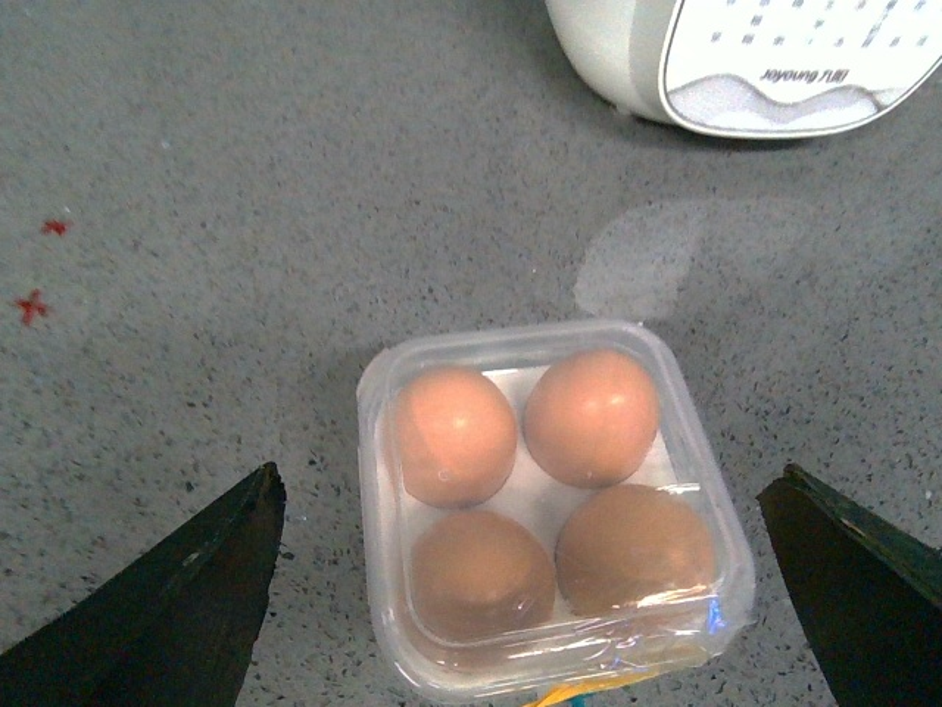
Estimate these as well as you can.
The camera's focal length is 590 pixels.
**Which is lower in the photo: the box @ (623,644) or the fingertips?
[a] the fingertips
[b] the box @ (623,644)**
b

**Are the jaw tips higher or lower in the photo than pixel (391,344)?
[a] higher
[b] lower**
b

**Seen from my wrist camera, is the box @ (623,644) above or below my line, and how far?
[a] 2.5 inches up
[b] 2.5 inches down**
b

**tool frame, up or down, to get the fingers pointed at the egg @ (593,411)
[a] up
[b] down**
b

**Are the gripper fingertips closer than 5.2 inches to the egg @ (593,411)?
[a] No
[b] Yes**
b

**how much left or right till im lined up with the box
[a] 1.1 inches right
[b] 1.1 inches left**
a

